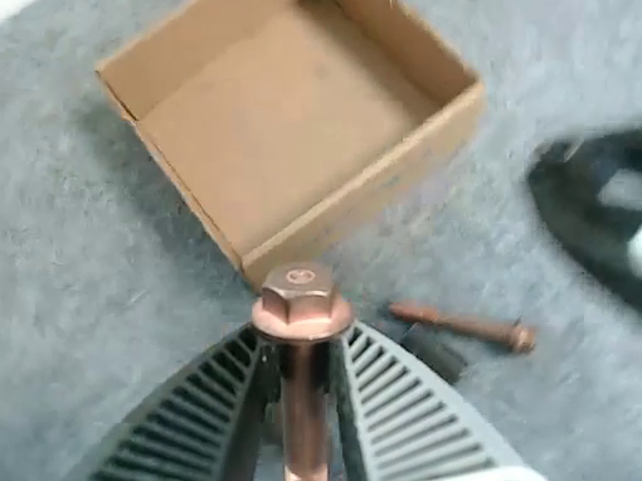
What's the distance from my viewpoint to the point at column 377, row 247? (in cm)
Its depth is about 31.6 centimetres.
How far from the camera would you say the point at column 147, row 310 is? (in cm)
Roughly 32.1 centimetres.
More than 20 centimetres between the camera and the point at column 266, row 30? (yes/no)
Yes
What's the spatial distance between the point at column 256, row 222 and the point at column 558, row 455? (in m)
That's roughly 0.196 metres.
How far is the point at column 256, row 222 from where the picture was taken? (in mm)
327 millimetres, roughly.
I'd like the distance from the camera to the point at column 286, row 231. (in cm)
I'd say 27.0 centimetres.
